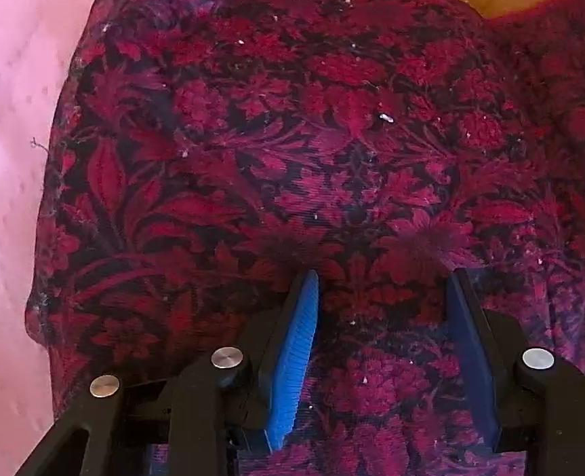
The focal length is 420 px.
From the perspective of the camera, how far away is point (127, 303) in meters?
0.104

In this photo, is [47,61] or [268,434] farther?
[47,61]

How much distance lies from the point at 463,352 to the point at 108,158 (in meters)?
0.108

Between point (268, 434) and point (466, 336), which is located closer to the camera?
point (268, 434)

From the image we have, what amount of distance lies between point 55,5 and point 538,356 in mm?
290

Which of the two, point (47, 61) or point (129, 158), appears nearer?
point (129, 158)

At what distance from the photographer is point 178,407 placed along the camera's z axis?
0.072m

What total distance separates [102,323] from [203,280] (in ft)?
0.101

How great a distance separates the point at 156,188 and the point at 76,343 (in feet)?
0.159

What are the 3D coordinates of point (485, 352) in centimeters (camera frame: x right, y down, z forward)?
(4.0, 2.6, 8.1)

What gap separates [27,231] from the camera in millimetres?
152

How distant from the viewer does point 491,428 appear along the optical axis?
0.068 meters

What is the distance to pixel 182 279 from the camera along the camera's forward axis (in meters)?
0.109

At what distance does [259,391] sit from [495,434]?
0.045 meters

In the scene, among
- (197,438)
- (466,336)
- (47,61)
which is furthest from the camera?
(47,61)

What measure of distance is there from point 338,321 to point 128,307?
0.058 metres

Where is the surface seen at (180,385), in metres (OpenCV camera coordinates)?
(-0.023, 0.029, 0.078)

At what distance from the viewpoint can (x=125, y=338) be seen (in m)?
0.101

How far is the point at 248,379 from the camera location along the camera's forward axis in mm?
82

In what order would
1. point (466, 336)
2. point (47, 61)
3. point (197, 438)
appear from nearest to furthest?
1. point (197, 438)
2. point (466, 336)
3. point (47, 61)

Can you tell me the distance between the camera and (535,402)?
66mm

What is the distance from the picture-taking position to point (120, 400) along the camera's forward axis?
0.248 ft

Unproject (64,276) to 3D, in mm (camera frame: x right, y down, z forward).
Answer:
(-64, 12, 103)
